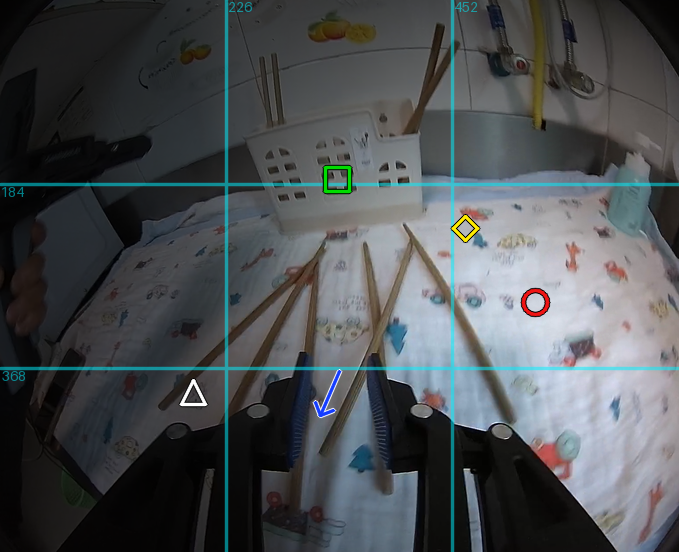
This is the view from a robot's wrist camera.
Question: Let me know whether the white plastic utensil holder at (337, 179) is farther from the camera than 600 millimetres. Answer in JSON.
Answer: {"result": false}

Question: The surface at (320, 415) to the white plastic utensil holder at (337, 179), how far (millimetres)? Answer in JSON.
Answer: {"result_mm": 239}

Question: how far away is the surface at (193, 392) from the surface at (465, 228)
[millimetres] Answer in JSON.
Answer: {"result_mm": 330}

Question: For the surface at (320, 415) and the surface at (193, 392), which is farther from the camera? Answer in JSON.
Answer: {"result": "surface at (193, 392)"}

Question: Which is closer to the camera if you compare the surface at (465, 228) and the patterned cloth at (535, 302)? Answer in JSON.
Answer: {"result": "patterned cloth at (535, 302)"}

